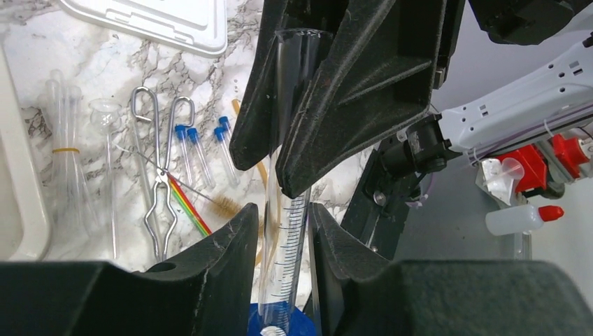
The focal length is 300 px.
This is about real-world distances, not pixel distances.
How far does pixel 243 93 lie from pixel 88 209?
0.263 metres

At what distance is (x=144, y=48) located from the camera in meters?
0.408

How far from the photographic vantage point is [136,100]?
1.242 ft

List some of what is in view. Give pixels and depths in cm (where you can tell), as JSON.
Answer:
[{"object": "clear tubes", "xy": [201, 157]}, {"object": "tan bristle brush", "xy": [225, 205], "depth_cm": 39.6}, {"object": "blue-based vial", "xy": [288, 246], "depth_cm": 13.2}, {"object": "white lid", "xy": [161, 21], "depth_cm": 42.0}]

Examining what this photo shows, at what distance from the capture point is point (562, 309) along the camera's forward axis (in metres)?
0.031

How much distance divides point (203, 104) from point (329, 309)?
1.331ft

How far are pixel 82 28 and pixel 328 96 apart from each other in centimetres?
41.7

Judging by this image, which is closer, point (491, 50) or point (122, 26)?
point (122, 26)

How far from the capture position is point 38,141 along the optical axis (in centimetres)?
30.8

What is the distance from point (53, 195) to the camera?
0.300 metres

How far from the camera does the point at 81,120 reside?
0.336m

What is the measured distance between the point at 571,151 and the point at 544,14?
1324 mm

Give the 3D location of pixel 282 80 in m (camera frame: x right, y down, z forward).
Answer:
(-0.006, -0.034, 0.112)

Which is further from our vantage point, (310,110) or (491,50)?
(491,50)

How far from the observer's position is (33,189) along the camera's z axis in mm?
178

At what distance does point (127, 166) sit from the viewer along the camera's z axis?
0.347 metres

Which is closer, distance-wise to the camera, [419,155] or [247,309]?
[247,309]

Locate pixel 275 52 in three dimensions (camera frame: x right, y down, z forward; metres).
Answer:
(-0.009, -0.045, 0.114)
